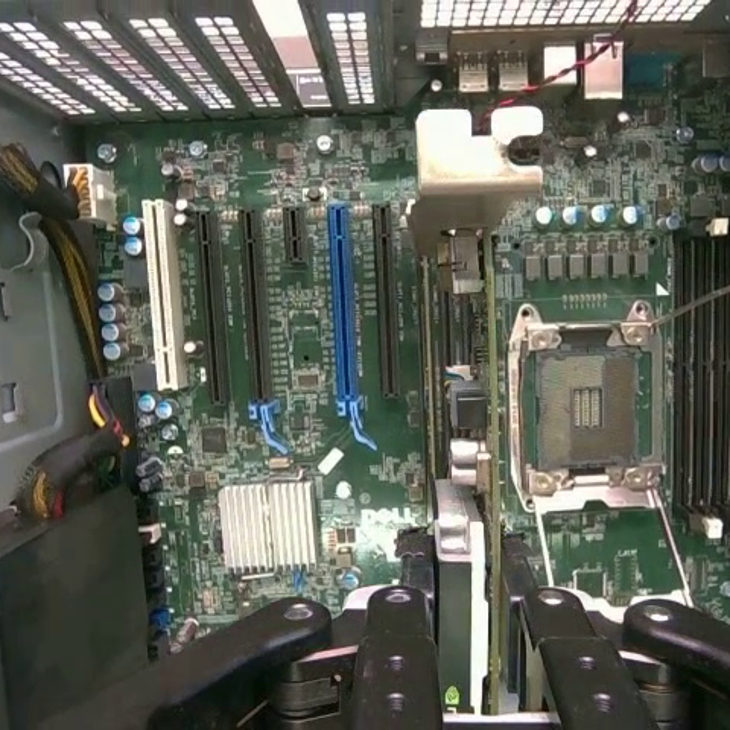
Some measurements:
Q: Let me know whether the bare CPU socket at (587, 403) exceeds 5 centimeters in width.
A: yes
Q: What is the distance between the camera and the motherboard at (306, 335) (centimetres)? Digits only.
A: 28.5
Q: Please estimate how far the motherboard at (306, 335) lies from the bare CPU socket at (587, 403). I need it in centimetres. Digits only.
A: 14.0
